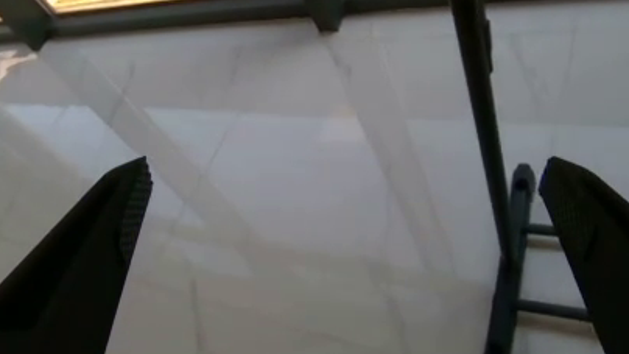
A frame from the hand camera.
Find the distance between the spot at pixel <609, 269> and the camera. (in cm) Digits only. 17.7
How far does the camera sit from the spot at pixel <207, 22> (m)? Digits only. 1.213
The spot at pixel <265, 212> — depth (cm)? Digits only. 80.3
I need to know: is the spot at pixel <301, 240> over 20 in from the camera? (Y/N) Y
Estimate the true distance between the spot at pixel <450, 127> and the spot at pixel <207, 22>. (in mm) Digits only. 695
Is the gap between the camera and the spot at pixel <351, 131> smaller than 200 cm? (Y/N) Y
